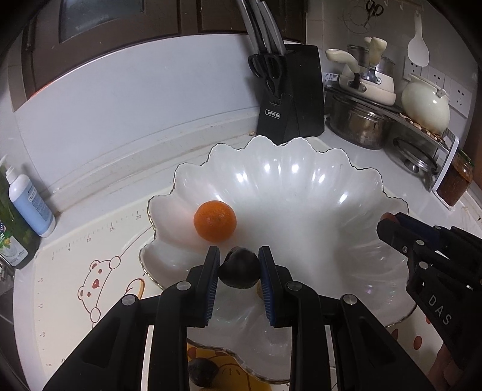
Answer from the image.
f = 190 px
Subtracting the depth of the dark plum located at <239, 267> from that of the scalloped white bowl located at <301, 169> gives 0.156 m.
In camera coordinates, point <174, 190> has a depth of 0.201 m.
Between point <302, 191> and point <380, 285>, the greater distance from the camera belongs to point <302, 191>.
In the real scene, the dark plum located at <239, 267> and point <302, 191> are separated by 0.191 m, point to point.
The segment joining the mat located at <90, 259> and point <174, 190> has a length of 0.171 m.
In camera coordinates, the mat located at <90, 259> has a depth of 0.196 m.
